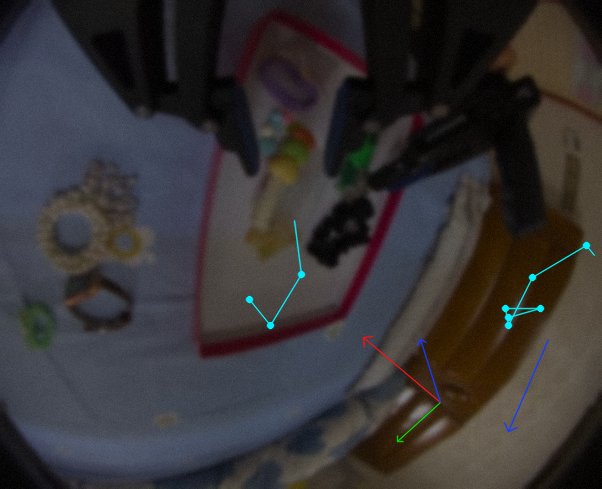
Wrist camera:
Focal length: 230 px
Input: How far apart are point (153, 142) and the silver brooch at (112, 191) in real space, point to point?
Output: 40 mm
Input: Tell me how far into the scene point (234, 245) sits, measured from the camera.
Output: 186 mm
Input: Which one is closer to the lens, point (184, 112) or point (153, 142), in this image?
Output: point (184, 112)
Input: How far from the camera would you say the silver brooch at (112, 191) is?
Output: 108 mm
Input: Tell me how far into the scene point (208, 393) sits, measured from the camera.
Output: 245 mm
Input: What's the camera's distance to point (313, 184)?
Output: 205 mm
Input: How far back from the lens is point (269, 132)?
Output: 150 mm
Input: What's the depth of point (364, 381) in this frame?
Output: 605 mm
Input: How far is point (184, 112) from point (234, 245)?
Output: 132 mm
